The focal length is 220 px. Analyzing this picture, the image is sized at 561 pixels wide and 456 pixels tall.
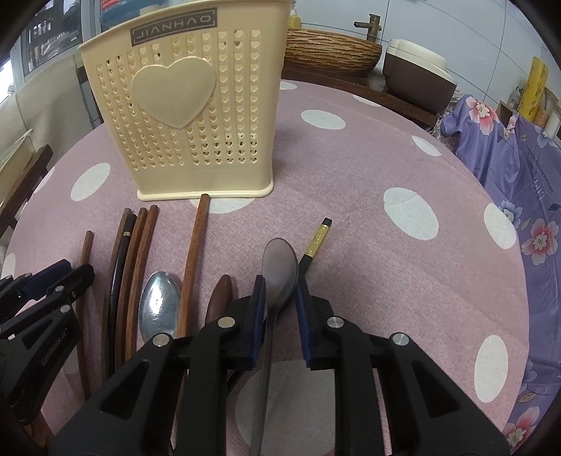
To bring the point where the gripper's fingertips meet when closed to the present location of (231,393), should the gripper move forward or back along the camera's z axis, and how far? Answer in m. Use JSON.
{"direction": "back", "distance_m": 0.035}

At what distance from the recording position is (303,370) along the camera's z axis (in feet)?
0.348

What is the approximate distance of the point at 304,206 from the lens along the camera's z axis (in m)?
0.183

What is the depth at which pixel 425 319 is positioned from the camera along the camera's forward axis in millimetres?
125

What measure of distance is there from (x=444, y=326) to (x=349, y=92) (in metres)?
0.617

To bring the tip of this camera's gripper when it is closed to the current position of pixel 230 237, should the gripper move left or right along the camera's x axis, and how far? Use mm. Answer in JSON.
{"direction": "left", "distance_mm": 38}

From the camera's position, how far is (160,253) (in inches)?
5.77

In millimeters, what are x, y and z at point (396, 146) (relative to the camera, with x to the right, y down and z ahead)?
(172, -119, 270)

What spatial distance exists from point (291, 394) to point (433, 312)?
0.121m

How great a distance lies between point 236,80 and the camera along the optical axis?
0.341 feet

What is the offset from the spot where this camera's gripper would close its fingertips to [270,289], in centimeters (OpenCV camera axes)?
(-0.6, -0.2, -1.4)

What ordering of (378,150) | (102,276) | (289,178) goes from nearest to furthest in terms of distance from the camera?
1. (102,276)
2. (289,178)
3. (378,150)

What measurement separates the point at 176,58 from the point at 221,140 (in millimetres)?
69

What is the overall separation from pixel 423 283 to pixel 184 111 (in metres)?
0.217

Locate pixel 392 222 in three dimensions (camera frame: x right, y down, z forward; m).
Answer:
(0.104, -0.005, 0.180)

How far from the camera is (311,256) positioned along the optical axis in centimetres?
15.0

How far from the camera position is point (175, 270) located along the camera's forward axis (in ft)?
0.456

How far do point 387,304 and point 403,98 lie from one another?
1.990 ft

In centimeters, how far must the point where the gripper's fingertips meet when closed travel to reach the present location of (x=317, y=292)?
2.7

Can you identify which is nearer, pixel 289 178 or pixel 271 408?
pixel 271 408

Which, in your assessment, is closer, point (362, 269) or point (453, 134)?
point (362, 269)

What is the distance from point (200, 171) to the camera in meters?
0.161

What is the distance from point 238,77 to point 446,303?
0.225 m

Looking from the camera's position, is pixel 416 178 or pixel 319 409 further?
pixel 416 178

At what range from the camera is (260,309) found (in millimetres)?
89

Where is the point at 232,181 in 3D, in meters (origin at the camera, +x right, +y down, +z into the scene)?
(-0.039, -0.038, 0.174)

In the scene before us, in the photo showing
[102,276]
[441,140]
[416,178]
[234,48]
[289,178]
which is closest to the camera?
[234,48]
